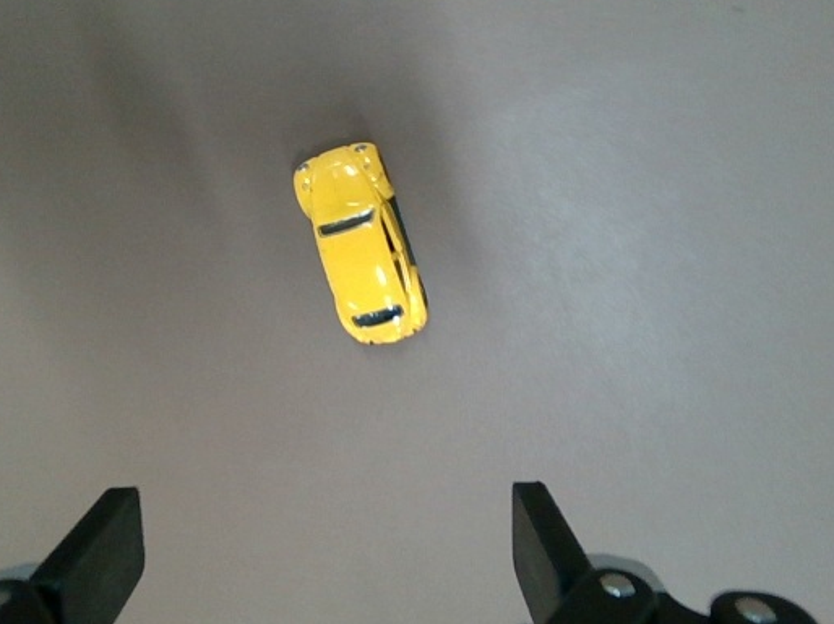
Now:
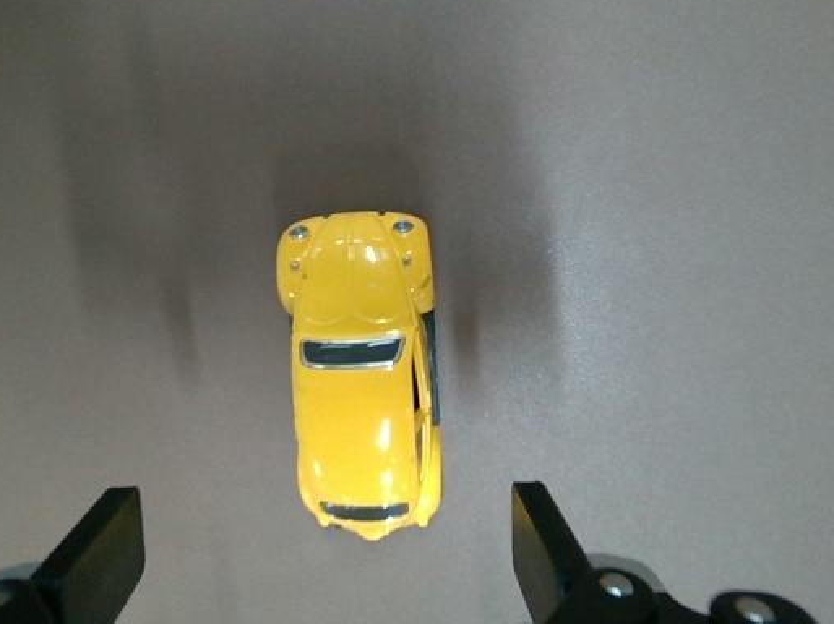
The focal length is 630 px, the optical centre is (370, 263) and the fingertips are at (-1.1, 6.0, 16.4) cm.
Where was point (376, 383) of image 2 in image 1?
[363, 236]
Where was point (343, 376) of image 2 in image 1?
[344, 237]
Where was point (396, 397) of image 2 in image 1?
[376, 242]
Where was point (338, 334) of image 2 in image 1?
[337, 217]
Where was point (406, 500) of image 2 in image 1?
[399, 303]
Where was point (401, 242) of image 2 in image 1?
[361, 157]
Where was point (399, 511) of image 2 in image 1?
[399, 310]
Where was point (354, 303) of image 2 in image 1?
[342, 197]
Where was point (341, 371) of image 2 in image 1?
[342, 234]
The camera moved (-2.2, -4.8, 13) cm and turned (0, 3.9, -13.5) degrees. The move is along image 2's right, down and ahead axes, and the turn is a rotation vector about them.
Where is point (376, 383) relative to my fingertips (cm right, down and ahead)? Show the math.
Match in image 1: (363, 236)
Lens distortion: small
Without the rotation = (363, 236) rotated by (0, -3.9, 13.5) degrees = (327, 230)
Shift in y = 230 - 383 = -153 px
Pixels from centre = 230 - 263 = -33 px
Depth = (focal length × move down - pixels from centre × move ahead) / shift = (630 × (-4.8) - (-33) × 13) / (-153) = (-3024 - (-429)) / (-153) = -2595 / (-153) = 17.0 cm
Right of the camera = (x - centre x) × depth / focal length = (376 - 370) × 17.0 / 630 = 0.2 cm
Down from the camera = (y - centre y) × depth / focal length = (383 - 263) × 17.0 / 630 = 3.2 cm
From the fingertips = (right, down, depth) - fingertips = (0.2, 3.2, 17.0) - (-1.1, 6.0, 16.4) = (1.3, -2.8, 0.6) cm
Between the fingers? no
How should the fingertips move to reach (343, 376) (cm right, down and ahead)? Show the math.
Match in image 1: (344, 237)
Lens distortion: small
Without the rotation = (344, 237) rotated by (0, -3.9, 13.5) degrees = (308, 226)
Shift in y = 226 - 376 = -150 px
Pixels from centre = 226 - 263 = -37 px
Depth = (focal length × move down - pixels from centre × move ahead) / shift = (630 × (-4.8) - (-37) × 13) / (-150) = (-3024 - (-481)) / (-150) = -2543 / (-150) = 17.0 cm
Right of the camera = (x - centre x) × depth / focal length = (343 - 370) × 17.0 / 630 = -0.7 cm
Down from the camera = (y - centre y) × depth / focal length = (376 - 263) × 17.0 / 630 = 3.0 cm
From the fingertips = (right, down, depth) - fingertips = (-0.7, 3.0, 17.0) - (-1.1, 6.0, 16.4) = (0.4, -3.0, 0.6) cm
Between the fingers? no
